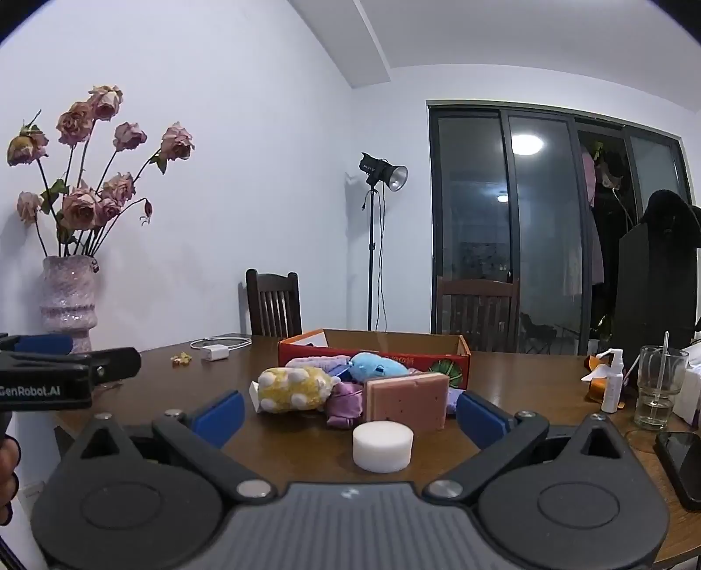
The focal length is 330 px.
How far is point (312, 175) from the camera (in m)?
1.699
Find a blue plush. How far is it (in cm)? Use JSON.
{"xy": [377, 365], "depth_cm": 42.7}
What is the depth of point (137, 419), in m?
0.356
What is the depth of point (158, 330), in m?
0.814
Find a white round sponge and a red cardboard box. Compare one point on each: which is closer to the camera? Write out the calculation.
White round sponge: at (382, 445), depth ≈ 28.3 cm
Red cardboard box: at (454, 358), depth ≈ 48.1 cm
Depths: 28.3 < 48.1
Closer to the camera: white round sponge
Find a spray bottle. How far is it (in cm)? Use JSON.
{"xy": [612, 380], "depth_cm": 36.3}
